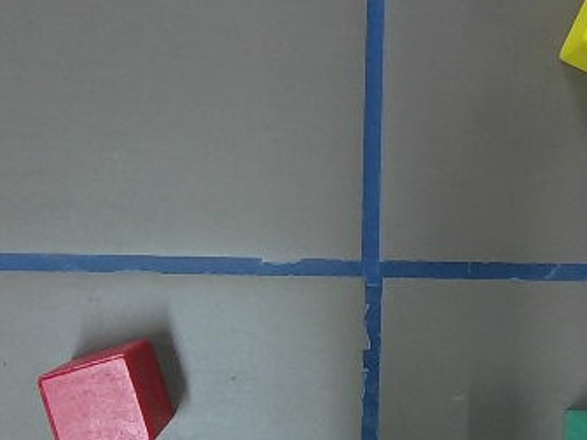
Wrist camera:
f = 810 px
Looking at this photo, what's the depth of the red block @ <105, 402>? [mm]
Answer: Close to 418 millimeters.
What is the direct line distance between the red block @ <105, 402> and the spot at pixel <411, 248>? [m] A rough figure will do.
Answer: Around 0.19 meters, point to point.
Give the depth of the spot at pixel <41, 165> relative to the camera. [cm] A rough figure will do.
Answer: Approximately 47 centimeters.
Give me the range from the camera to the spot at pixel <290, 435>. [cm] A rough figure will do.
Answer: 47 centimeters.
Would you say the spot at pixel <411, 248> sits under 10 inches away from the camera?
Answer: nope
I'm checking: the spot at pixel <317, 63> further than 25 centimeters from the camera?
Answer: yep
